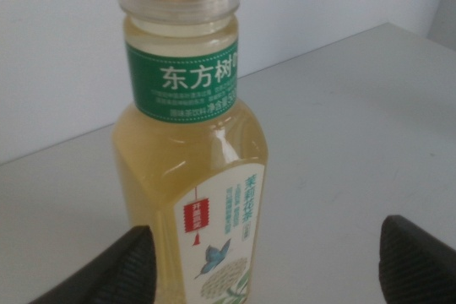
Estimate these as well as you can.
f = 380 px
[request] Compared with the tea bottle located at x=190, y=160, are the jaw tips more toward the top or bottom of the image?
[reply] Bottom
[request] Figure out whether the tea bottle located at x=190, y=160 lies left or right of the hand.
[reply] Left
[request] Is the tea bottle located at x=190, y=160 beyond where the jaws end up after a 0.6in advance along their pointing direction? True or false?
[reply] True
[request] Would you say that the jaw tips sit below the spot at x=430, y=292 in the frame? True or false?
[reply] False
